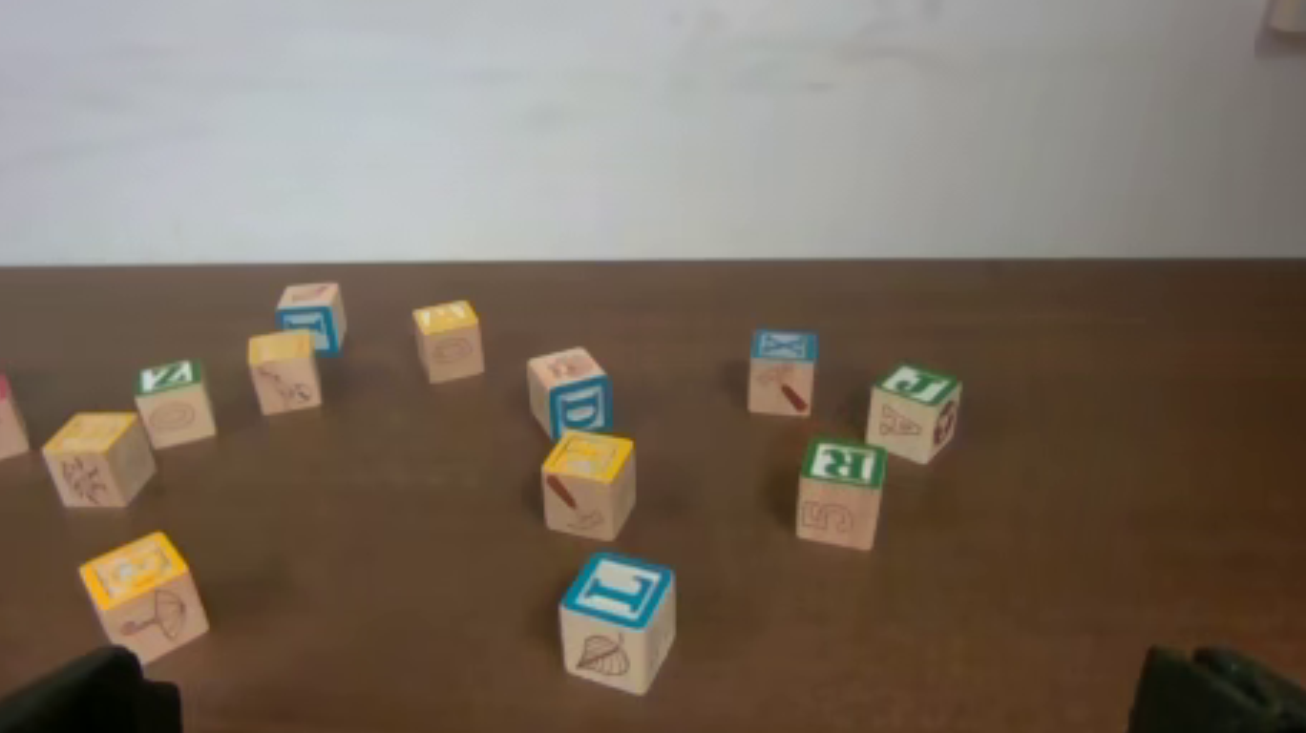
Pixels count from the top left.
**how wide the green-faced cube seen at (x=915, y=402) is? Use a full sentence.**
From the image, the width of the green-faced cube seen at (x=915, y=402) is estimated at 40 mm.

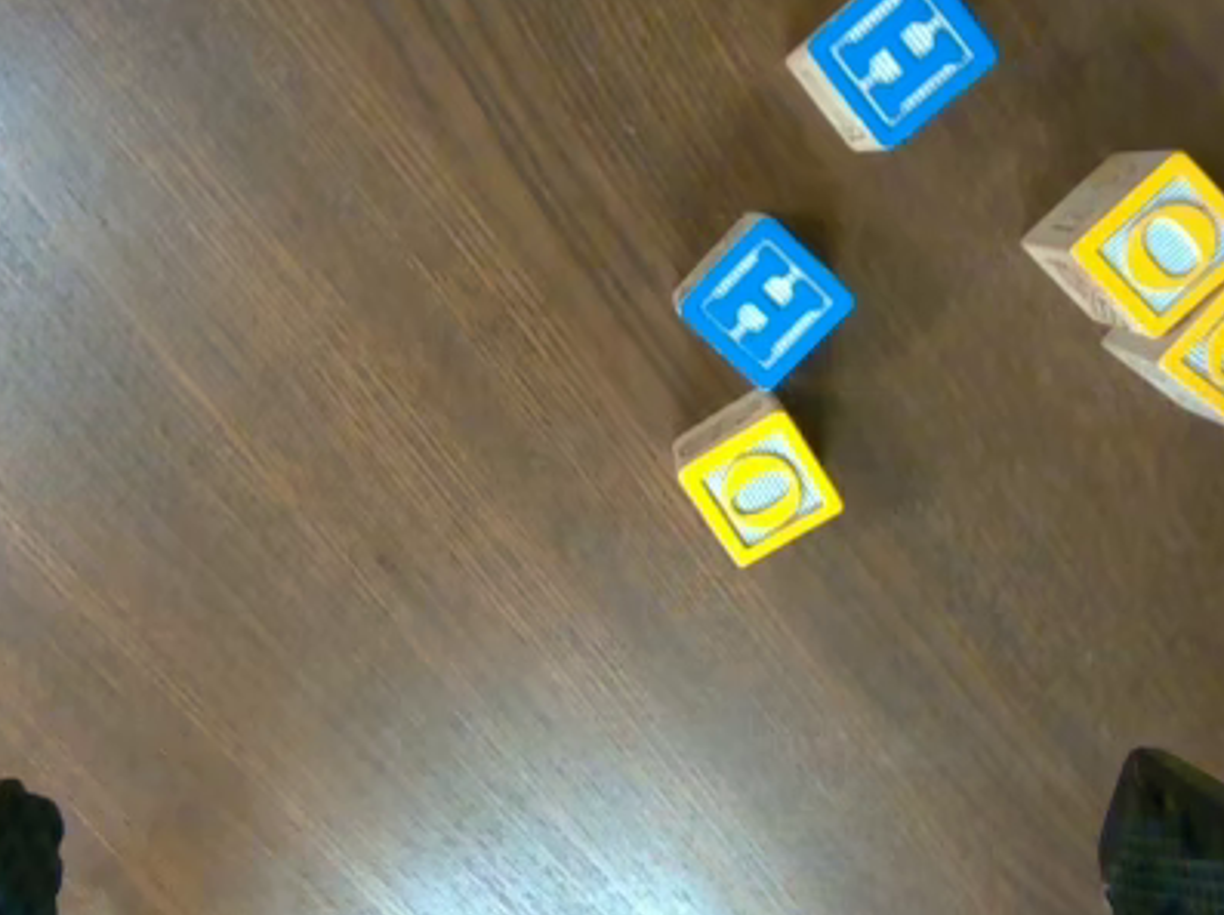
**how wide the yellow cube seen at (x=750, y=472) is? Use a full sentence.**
From the image, the width of the yellow cube seen at (x=750, y=472) is estimated at 31 mm.

